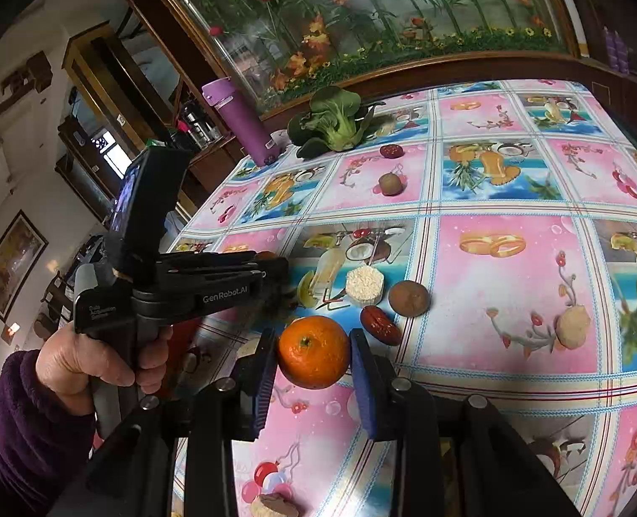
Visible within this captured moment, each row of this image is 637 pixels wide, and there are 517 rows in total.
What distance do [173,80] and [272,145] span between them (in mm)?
5004

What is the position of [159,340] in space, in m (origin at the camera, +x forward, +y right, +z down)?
(0.141, -0.103, 0.053)

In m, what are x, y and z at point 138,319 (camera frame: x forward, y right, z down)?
(0.115, -0.098, 0.033)

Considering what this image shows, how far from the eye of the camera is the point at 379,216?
9.27 inches

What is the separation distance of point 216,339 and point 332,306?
0.121 metres

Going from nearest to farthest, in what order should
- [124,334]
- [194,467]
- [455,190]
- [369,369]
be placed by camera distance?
[194,467]
[369,369]
[124,334]
[455,190]

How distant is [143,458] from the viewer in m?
0.040

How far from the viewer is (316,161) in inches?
15.43

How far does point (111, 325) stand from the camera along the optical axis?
100mm

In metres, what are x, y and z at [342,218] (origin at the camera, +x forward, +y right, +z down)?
(0.259, 0.024, -0.041)

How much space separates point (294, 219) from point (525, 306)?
248mm

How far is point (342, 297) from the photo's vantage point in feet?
0.636

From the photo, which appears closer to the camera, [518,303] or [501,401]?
[501,401]

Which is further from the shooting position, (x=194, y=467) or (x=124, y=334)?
(x=124, y=334)

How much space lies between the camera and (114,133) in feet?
5.056

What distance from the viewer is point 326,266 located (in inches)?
8.84

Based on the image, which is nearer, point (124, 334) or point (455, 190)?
point (124, 334)

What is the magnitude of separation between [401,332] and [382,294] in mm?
34

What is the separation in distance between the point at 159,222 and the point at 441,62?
1178mm

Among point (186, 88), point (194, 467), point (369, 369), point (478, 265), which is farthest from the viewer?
point (186, 88)

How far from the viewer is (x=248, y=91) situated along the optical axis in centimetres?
123.0

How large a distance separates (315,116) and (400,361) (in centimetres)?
33.7

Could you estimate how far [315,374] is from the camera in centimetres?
9.9
